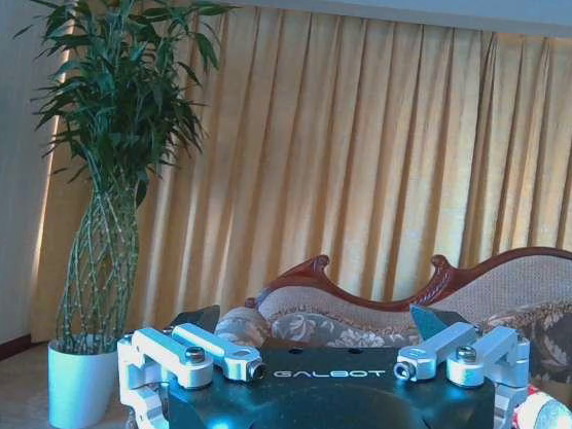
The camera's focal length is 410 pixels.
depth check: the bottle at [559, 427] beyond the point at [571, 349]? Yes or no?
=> no
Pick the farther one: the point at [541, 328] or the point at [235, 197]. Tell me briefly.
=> I'd go with the point at [235, 197].
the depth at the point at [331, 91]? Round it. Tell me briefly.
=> About 2.5m from the camera.
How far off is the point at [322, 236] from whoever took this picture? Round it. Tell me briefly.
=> 2.5m or so.
